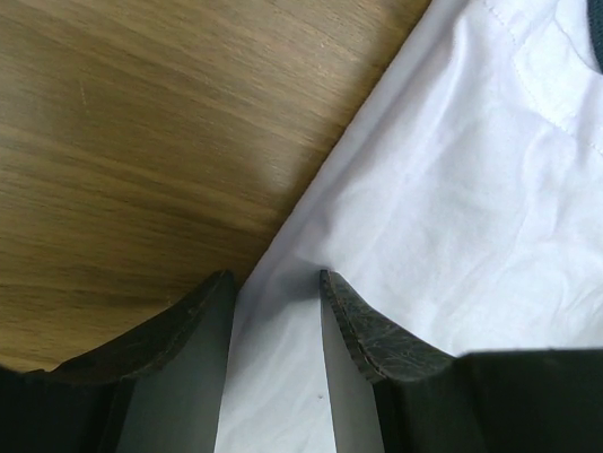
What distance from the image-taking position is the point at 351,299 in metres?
0.113

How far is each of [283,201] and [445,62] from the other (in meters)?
0.066

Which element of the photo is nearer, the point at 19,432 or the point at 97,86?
the point at 19,432

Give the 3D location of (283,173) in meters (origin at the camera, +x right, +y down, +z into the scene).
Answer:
(-0.006, -0.017, 0.142)

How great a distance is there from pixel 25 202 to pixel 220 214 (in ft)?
0.177

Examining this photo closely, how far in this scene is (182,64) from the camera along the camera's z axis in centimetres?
11.7

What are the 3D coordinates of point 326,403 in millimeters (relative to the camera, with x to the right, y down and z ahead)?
(11, 75, 184)

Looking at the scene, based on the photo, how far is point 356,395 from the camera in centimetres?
7.4

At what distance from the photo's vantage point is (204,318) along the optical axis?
0.341 feet

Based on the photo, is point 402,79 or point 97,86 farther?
point 402,79

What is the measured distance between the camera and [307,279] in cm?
15.3

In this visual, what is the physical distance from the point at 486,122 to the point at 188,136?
9.8 centimetres

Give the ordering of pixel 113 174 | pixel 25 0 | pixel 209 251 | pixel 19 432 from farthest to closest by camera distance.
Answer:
pixel 209 251 > pixel 113 174 > pixel 25 0 > pixel 19 432

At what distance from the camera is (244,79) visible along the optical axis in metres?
0.125

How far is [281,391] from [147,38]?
132mm

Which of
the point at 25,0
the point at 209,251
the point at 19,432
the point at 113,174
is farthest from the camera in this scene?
the point at 209,251

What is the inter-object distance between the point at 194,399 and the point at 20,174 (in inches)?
2.94

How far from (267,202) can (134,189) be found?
0.041 meters

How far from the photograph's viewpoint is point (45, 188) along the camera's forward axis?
0.385ft

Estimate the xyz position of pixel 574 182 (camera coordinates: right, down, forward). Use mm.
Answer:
(109, -18, 178)

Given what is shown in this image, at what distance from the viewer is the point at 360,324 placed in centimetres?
9.5

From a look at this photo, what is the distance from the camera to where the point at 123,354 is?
7.9cm

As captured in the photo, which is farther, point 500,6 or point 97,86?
point 500,6
